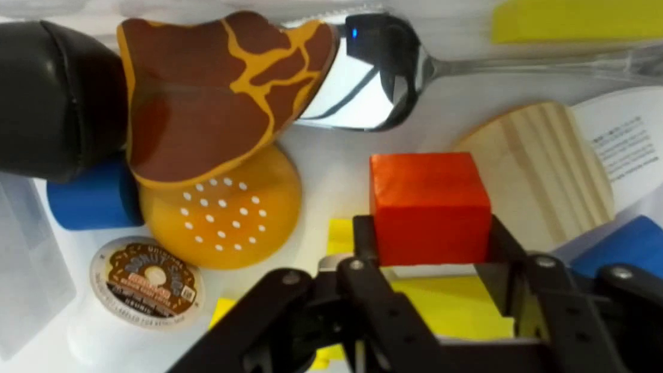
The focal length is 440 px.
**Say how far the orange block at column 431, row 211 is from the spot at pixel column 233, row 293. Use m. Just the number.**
0.130

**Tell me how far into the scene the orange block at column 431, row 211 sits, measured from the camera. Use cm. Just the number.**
14.8

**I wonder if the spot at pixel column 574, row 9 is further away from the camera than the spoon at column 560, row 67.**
no

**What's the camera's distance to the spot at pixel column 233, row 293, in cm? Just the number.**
23.4

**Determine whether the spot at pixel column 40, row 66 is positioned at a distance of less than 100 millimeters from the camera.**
no

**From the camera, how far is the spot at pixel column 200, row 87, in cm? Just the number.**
17.0

